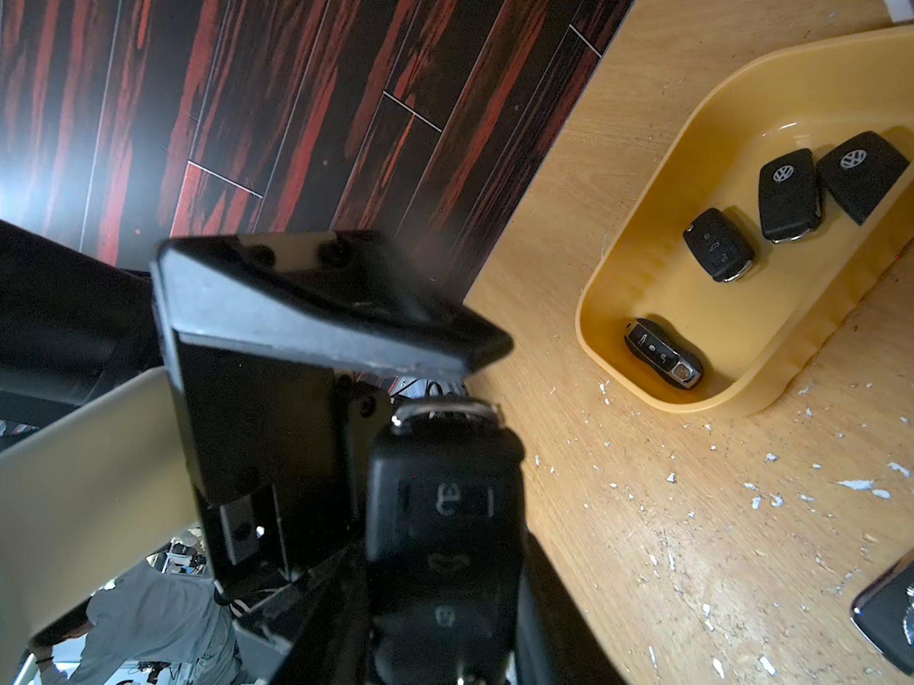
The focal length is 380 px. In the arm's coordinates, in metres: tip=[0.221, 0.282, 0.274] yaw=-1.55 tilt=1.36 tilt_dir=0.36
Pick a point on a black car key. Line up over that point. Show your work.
Black car key: pixel (444, 509)
Where the gripper would land: (855, 634)
Offset right in the picture ≈ 0.025 m, ignoring height (the point only appears left of the landing spot because of the viewpoint)
Offset up in the picture ≈ 0.001 m
Picture right, in the arm's axes = (cos(yaw), sin(yaw)) = (cos(-1.55), sin(-1.55)) = (0.021, -1.000)
Picture up, in the arm's axes = (-sin(yaw), cos(yaw)) = (1.000, 0.021)
Move = offset right × picture right + offset up × picture up = 0.025 × (0.021, -1.000) + 0.001 × (1.000, 0.021) = (0.002, -0.025) m
Goal = tip + move = (0.221, 0.282) + (0.002, -0.025) = (0.223, 0.257) m
Length of the move = √(0.002² + (-0.025)²) = 0.025 m
Lined up before moving (within 0.02 m)? 0.025 ≥ 0.02, so no
